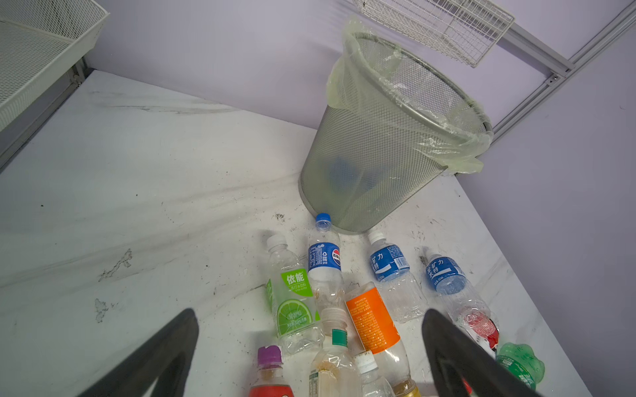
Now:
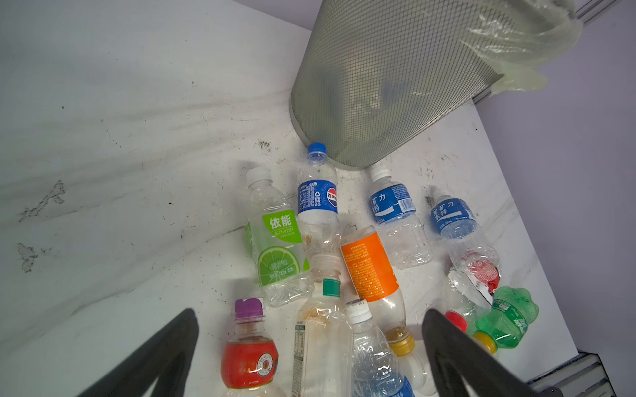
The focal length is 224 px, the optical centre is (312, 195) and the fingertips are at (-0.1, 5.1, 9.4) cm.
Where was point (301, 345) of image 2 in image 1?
[315, 392]
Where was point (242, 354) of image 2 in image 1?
[265, 396]
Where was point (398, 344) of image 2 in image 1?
[405, 396]
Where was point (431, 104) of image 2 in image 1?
[404, 184]
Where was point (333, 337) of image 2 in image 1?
[343, 387]
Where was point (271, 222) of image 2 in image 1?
[287, 278]
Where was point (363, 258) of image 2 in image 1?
[365, 311]
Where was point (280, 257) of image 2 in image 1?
[295, 309]
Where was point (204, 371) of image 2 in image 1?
out of view
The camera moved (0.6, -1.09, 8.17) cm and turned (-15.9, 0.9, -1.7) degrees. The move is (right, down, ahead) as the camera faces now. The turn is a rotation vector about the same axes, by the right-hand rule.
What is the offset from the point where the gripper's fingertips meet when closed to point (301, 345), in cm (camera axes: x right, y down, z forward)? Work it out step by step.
In image 1: (315, 392)
Lens distortion: small
With the camera's turn undone = (315, 392) rotated by (15.9, -0.9, 1.7) degrees = (307, 301)
Disparity in y = 301 − 345 = -44 px
Pixels from centre = 301 − 195 = 106 px
Depth = (focal length × move down − pixels from centre × move ahead) ÷ disparity = (224 × (-1.09) − 106 × 8.17) ÷ (-44) = (-244.16 − 866.02) ÷ (-44) = -1110.18 ÷ (-44) = 25.2 cm
Right of the camera ≈ -1.2 cm
Down from the camera ≈ 15.8 cm
Offset = (right, down, depth) − fingertips = (-1.2, 15.8, 25.2) − (-0.1, 5.1, 9.4) = (-1.1, 10.7, 15.8) cm
Between the fingers? no
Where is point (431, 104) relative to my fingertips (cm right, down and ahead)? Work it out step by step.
In image 1: (404, 184)
Lens distortion: small
With the camera's turn undone = (404, 184) rotated by (15.9, -0.9, 1.7) degrees = (406, 122)
Disparity in x = 406 − 431 = -25 px
Pixels from centre = 406 − 312 = 94 px
Depth = (focal length × move right − pixels from centre × move ahead) ÷ disparity = (224 × 0.6 − 94 × 8.17) ÷ (-25) = (134.4 − 767.98) ÷ (-25) = -633.58 ÷ (-25) = 25.3 cm
Right of the camera ≈ 13.5 cm
Down from the camera ≈ -9.7 cm
Offset = (right, down, depth) − fingertips = (13.5, -9.7, 25.3) − (-0.1, 5.1, 9.4) = (13.6, -14.8, 15.9) cm
Between the fingers? no
